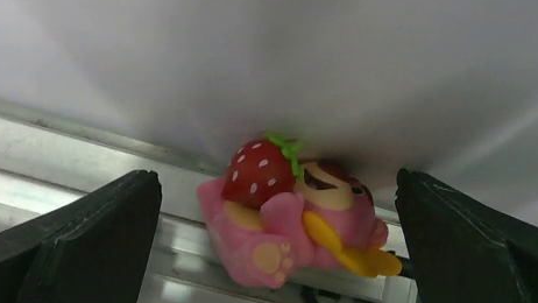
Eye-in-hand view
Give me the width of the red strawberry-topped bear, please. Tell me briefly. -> About 2cm, judging by the image.
